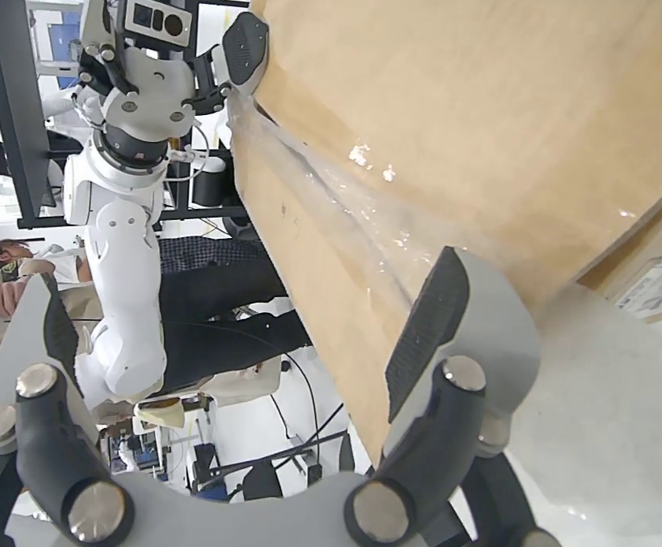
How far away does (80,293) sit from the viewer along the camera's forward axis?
2.806 feet

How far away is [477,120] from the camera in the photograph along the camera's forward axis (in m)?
0.14

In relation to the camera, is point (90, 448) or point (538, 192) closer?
point (90, 448)

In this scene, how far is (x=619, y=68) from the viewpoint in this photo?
0.10 meters

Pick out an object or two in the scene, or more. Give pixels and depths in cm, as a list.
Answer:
- box [471,95]: 13.6 cm

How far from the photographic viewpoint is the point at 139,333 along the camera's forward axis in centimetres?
45.8

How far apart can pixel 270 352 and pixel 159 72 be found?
898 millimetres

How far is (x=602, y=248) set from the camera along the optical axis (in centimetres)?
11.0

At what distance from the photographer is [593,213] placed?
0.362 feet

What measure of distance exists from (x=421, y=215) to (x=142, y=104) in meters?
0.23

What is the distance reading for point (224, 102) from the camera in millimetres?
311

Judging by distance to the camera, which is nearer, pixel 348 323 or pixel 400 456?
pixel 400 456

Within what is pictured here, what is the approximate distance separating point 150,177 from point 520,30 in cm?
31.7

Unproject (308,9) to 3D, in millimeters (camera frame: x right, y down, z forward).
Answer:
(-12, -162, 216)

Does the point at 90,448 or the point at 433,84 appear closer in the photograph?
the point at 90,448

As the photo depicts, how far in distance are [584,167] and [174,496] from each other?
0.12 m

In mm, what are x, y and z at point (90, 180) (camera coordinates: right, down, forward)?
(-236, -88, 334)

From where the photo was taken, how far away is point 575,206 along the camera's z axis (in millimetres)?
114
